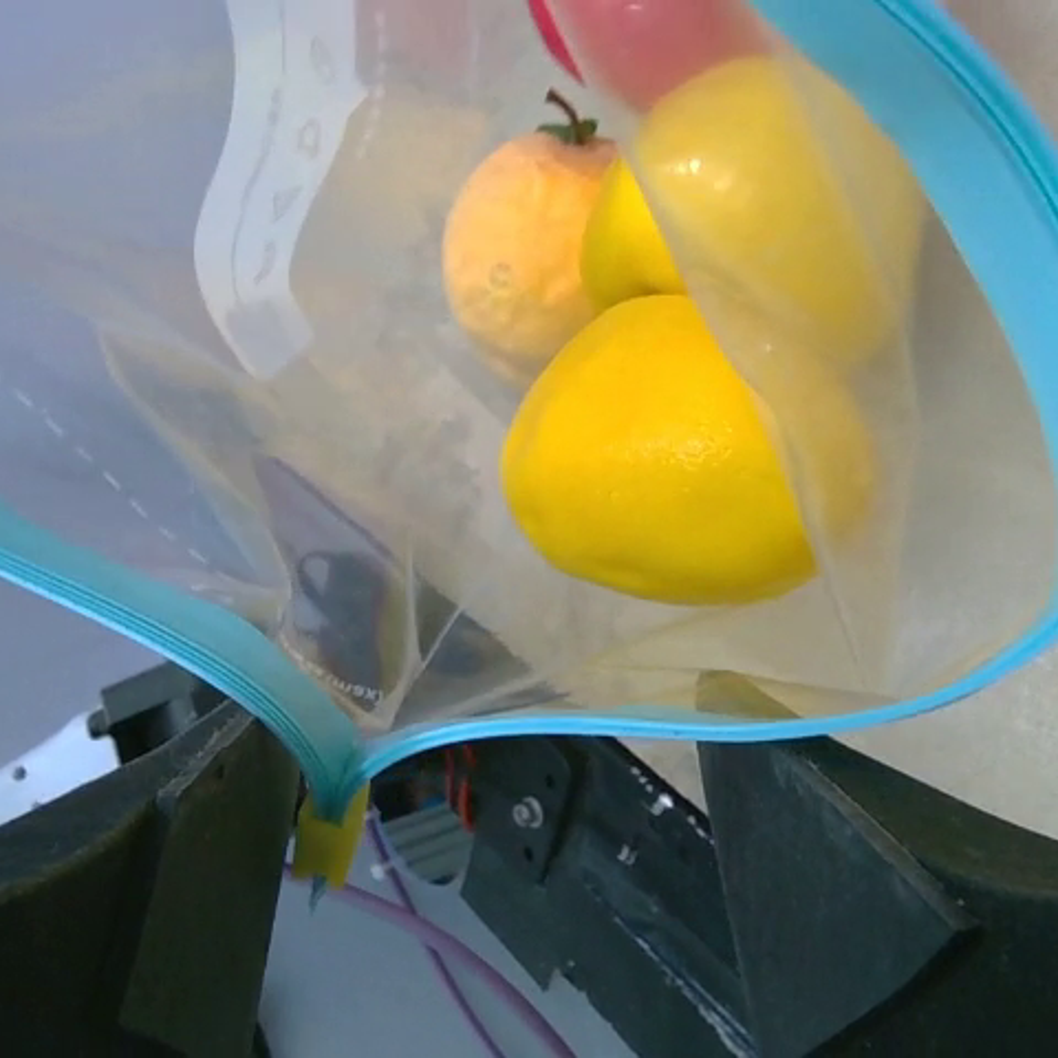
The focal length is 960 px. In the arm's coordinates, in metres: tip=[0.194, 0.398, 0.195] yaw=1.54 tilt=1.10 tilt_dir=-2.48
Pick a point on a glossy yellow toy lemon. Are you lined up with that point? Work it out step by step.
Glossy yellow toy lemon: at (646, 483)
Where the gripper would land if it went straight down: (1015, 612)
Offset right in the picture ≈ -0.017 m
Offset up in the picture ≈ 0.034 m
Picture right, in the arm's axes = (cos(yaw), sin(yaw)) = (cos(1.54), sin(1.54)) = (0.031, 1.000)
Picture up, in the arm's axes = (-sin(yaw), cos(yaw)) = (-1.000, 0.031)
Move = offset right × picture right + offset up × picture up = -0.017 × (0.031, 1.000) + 0.034 × (-1.000, 0.031) = (-0.035, -0.016) m
New position = tip + move = (0.194, 0.398) + (-0.035, -0.016) = (0.159, 0.382) m
Distance to move = √((-0.035)² + (-0.016)²) = 0.038 m
Lined up (within 0.02 m)? 0.038 ≥ 0.02, so no
